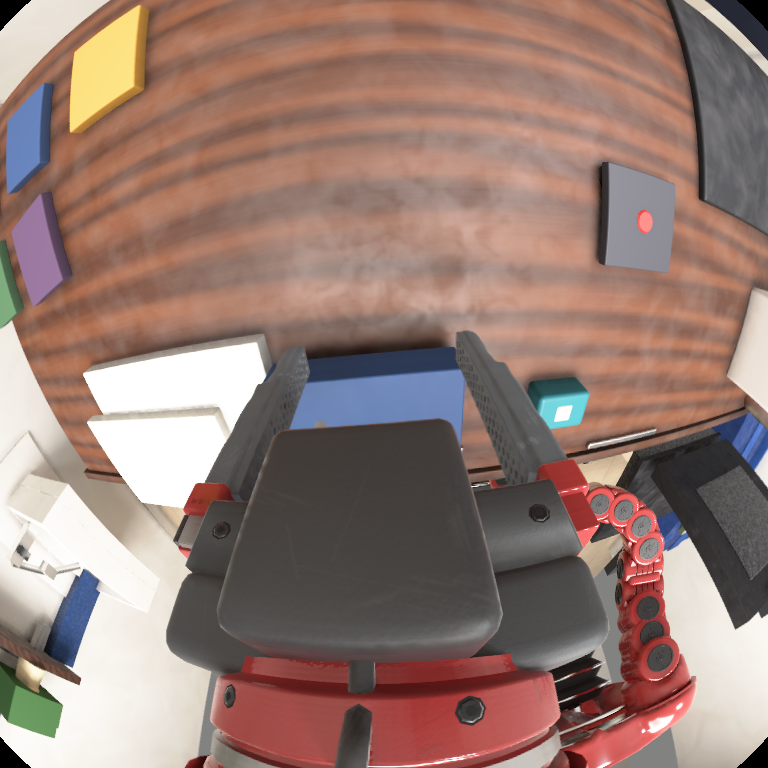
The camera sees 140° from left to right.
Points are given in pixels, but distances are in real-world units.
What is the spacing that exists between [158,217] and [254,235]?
0.117 meters

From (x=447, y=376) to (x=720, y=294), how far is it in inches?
18.93

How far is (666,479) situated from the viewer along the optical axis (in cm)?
67.7

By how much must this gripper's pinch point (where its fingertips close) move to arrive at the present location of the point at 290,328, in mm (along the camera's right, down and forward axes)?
(-93, -39, 138)

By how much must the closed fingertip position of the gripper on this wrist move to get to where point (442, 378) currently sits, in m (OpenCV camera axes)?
(0.051, 0.013, 0.093)

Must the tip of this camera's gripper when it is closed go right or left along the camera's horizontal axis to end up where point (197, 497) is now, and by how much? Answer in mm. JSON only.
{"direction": "left", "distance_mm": 51}

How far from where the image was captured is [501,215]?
24.8 cm

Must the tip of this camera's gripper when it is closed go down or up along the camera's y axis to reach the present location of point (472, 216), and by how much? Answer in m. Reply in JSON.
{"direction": "up", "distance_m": 0.135}

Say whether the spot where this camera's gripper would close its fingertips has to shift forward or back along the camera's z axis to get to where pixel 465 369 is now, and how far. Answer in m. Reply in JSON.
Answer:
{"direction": "back", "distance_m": 0.020}

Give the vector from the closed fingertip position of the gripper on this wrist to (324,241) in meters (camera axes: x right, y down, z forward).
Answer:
(-0.052, -0.112, 0.094)

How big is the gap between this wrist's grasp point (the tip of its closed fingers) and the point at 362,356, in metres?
0.126

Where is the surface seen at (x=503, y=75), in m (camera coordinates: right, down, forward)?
(0.109, -0.280, 0.171)

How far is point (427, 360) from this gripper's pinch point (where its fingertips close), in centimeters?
11.3

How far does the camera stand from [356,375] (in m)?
0.263

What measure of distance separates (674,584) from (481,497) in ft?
9.964

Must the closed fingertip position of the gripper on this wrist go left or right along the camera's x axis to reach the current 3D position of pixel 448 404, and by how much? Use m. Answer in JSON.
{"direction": "right", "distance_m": 0.059}

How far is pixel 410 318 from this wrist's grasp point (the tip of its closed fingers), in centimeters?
14.6

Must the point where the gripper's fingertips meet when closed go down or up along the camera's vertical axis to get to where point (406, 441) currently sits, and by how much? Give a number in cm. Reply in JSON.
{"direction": "down", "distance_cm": 2.6}

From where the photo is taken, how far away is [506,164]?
0.221 meters

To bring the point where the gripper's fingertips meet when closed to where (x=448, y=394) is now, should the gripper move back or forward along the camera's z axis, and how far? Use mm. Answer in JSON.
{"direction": "forward", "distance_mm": 101}
